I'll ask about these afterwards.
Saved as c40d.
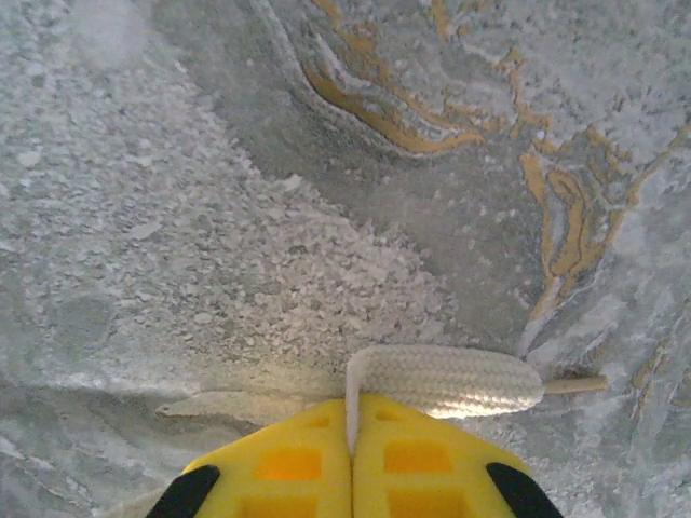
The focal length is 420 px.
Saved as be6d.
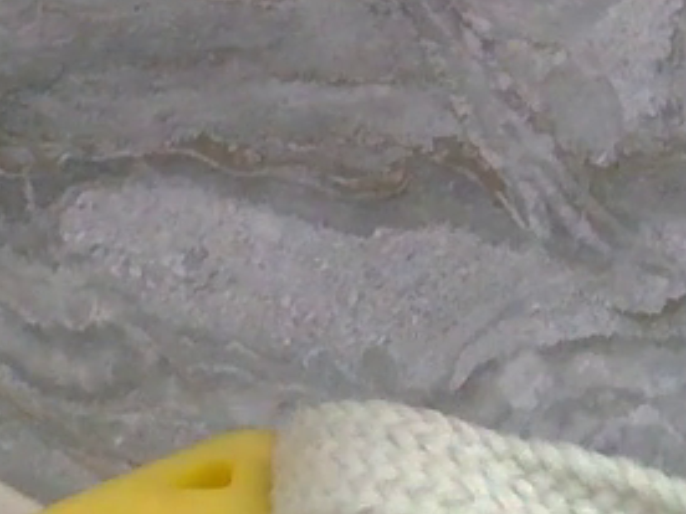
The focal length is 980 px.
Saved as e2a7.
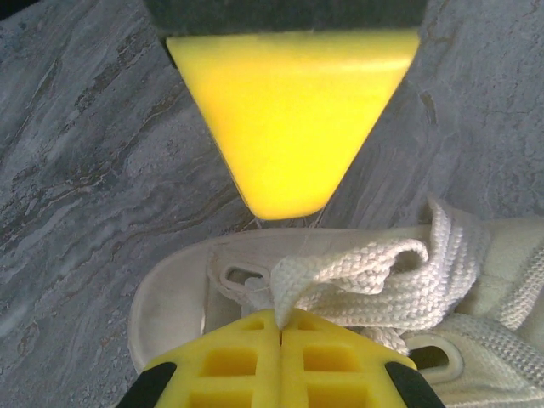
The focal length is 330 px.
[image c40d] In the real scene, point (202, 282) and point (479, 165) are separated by 5.9 centimetres, point to point.
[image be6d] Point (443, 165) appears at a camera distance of 35.9 centimetres.
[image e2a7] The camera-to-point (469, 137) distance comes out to 18.3 centimetres.
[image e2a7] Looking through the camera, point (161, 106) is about 28.0 centimetres away.
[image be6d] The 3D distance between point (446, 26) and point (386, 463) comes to 36.2 centimetres.
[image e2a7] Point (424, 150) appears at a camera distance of 18.8 centimetres.
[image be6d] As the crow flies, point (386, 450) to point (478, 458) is 0.6 centimetres.
